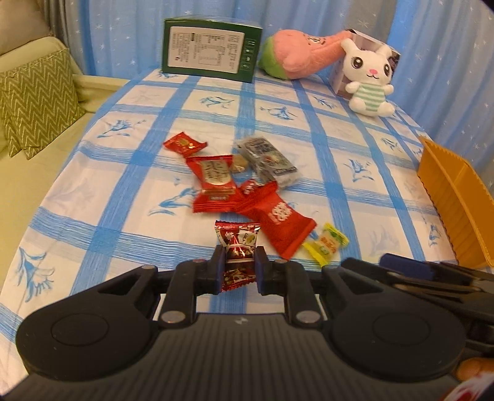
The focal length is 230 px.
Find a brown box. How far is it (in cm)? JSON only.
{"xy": [364, 42], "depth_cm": 41.3}
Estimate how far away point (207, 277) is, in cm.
9.4
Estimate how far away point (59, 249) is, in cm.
16.1
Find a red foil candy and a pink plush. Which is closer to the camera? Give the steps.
Red foil candy: at (285, 227), depth: about 20.1 cm
Pink plush: at (299, 53), depth: about 44.4 cm
Comparison: 20.1 < 44.4
Closer: red foil candy
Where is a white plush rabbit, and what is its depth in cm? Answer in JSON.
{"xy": [369, 70], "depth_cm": 39.9}
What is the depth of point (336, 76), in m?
0.531
